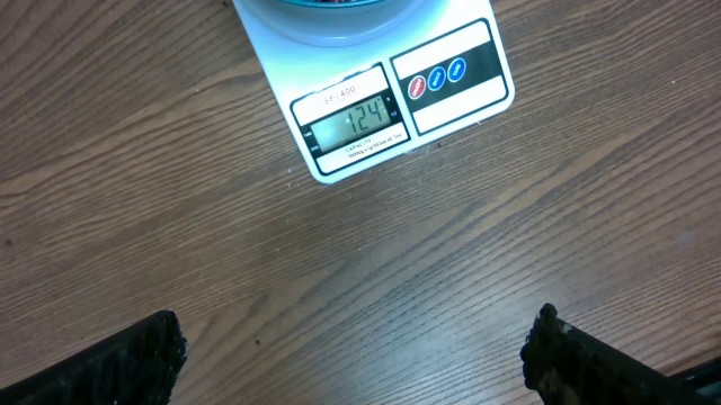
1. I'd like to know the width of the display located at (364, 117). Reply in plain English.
That'd be about 0.021m.
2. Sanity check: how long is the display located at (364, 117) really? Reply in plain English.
0.052m end to end.
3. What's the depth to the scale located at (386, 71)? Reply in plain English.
0.244m or so.
